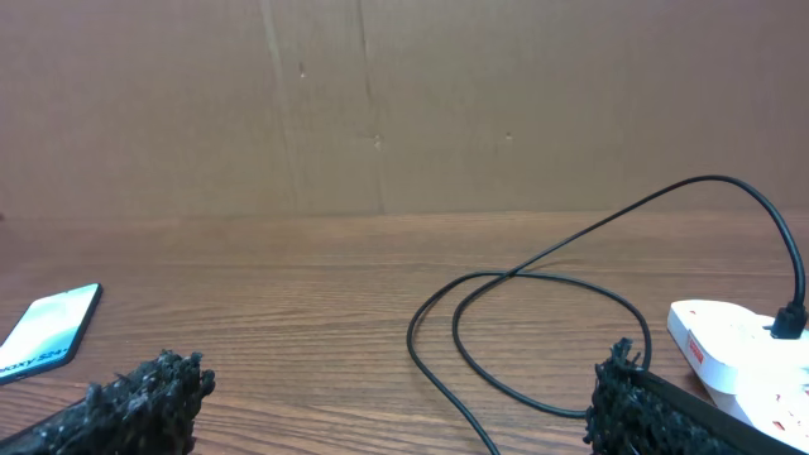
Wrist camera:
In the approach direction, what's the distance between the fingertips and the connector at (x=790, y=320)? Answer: about 13.8 cm
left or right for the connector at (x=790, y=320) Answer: right
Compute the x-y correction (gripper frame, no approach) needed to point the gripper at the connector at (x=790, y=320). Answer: right: 24.5 cm; down: 8.9 cm
